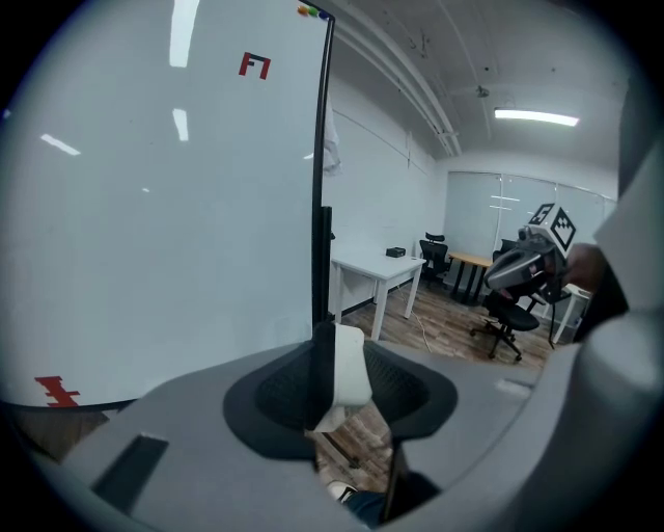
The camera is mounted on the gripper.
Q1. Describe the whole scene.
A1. A large whiteboard with red marks and some colorful round pieces along its top edge fills the left side. On the right, someone is holding a device topped with a cube of black-and-white square markers. Behind are a white table with a small black object on it, a wood-topped table, black office chairs and a wood-look floor.

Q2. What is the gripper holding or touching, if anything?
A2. A white and black block

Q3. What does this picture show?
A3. It is a fisheye view from a gripper in an office-like room, with a large whiteboard on the left and tables and chairs in the background.

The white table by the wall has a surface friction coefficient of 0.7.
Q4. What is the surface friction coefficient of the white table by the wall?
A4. The white table's surface friction coefficient is 0.7.

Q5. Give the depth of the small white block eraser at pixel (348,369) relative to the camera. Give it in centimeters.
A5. 10

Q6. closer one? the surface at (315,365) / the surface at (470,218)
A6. surface at (315,365)

